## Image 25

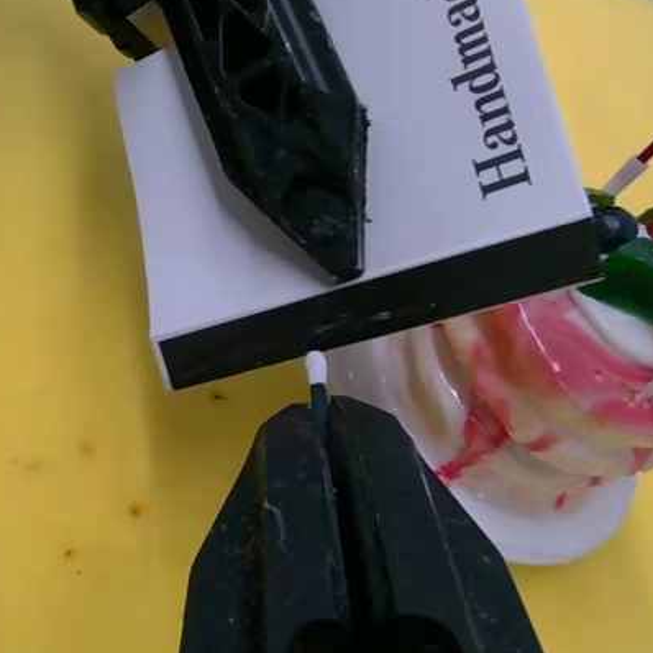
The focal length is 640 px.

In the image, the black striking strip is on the right.
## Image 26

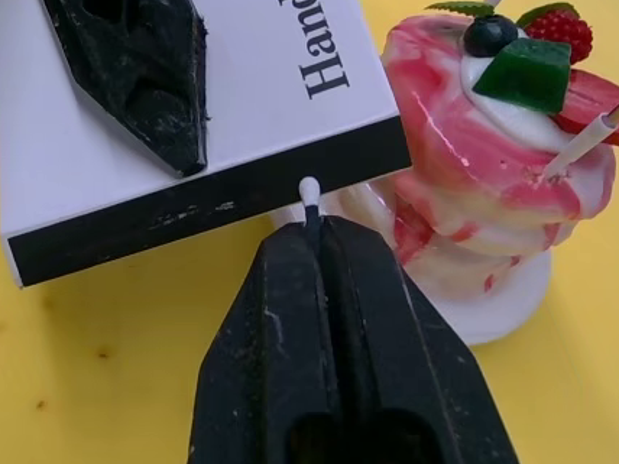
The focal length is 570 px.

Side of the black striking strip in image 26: left.
